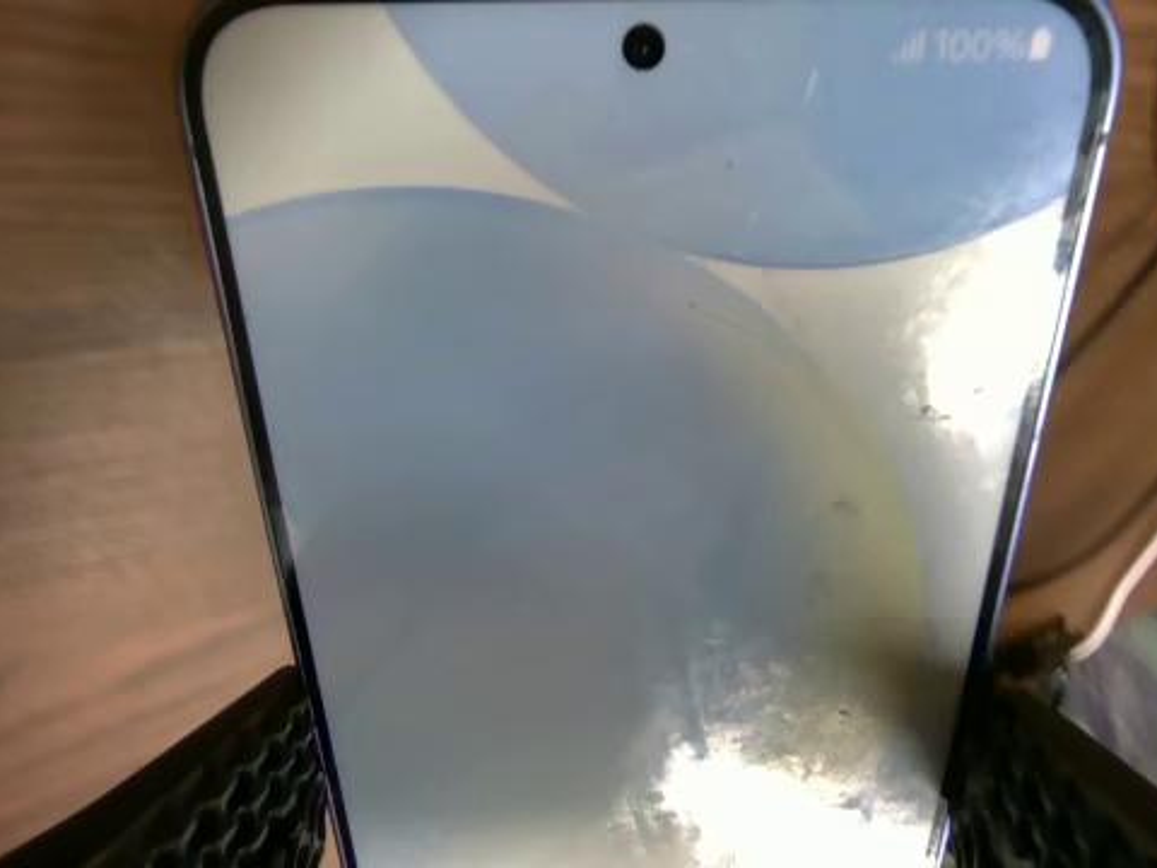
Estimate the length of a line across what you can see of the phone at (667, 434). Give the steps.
True span ≈ 7.6 cm
Edge pixels: (249, 434), (1035, 434)
Span in the image = 1035 − 249 = 786 px
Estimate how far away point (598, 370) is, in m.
0.073
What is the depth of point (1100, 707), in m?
0.987
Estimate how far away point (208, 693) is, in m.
0.222
